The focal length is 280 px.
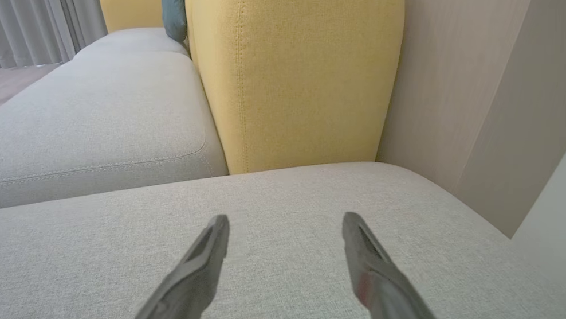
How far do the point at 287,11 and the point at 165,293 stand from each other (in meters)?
0.431

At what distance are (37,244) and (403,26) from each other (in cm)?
57.4

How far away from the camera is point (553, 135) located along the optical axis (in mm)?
463

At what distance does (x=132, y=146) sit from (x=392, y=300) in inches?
21.95

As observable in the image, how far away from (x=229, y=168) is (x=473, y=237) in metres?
0.448

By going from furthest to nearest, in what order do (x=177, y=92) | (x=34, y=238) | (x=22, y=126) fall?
(x=177, y=92)
(x=22, y=126)
(x=34, y=238)

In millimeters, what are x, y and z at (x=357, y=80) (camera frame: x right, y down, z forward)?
(124, -131, 497)

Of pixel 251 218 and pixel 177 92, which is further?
pixel 177 92

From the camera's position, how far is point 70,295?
20.6cm

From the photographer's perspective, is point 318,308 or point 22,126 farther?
point 22,126

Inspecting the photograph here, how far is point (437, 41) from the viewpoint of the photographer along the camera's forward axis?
0.468 meters

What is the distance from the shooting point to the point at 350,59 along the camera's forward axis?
1.565 ft

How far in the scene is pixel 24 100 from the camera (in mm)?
709

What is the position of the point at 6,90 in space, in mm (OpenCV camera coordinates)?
(-2129, -537, 2169)

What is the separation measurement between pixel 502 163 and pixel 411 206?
232 mm

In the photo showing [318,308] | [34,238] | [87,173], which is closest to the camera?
[318,308]

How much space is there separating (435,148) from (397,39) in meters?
0.189

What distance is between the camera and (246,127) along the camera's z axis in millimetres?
497

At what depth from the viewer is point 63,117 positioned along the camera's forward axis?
0.595 meters

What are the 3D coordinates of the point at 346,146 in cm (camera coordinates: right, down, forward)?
(12.2, -2.5, 55.6)

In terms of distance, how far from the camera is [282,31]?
17.06 inches

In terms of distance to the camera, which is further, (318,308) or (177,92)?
(177,92)

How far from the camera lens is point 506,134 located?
42.3 cm
